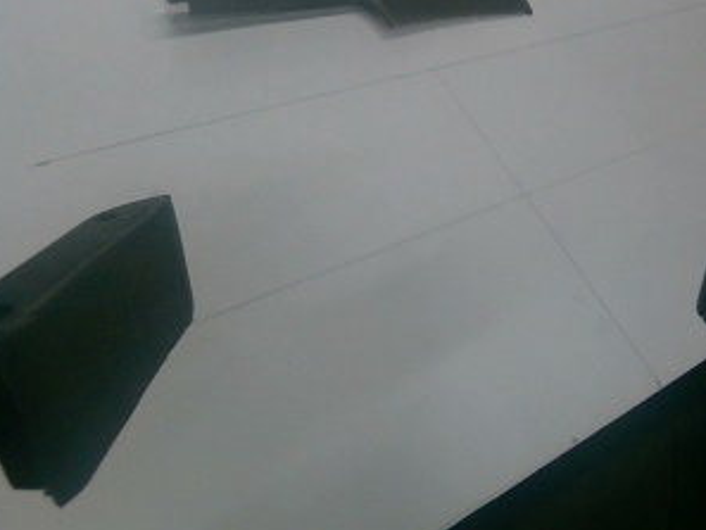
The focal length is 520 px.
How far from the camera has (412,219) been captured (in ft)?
0.776

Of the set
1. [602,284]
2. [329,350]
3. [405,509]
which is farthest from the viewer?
[602,284]

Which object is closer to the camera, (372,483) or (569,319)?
(372,483)

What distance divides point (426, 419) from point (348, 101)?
0.164 metres

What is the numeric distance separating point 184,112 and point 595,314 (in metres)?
0.212

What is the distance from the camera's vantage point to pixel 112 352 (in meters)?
0.073

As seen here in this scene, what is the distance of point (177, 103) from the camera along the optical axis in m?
0.255

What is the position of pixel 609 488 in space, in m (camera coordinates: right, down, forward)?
(0.099, 0.087, 0.189)

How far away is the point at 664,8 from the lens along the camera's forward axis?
0.343m

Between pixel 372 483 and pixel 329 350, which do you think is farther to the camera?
pixel 329 350

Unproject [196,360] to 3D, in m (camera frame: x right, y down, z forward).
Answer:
(-0.057, 0.035, 0.198)

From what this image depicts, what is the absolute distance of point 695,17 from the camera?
343mm

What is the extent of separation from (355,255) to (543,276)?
86mm

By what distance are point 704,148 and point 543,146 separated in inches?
4.17

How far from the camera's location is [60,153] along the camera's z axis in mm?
235

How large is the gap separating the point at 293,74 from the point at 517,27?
5.84 inches

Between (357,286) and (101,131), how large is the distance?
0.135 m

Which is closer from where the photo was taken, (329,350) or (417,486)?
(417,486)

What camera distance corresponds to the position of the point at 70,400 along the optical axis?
6.6 cm

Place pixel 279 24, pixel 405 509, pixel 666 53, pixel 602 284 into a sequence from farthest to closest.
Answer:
pixel 666 53, pixel 279 24, pixel 602 284, pixel 405 509

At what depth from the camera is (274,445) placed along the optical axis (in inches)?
7.31

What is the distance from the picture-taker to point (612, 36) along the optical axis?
320 mm

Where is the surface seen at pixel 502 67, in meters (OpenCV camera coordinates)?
(0.088, -0.116, 0.293)
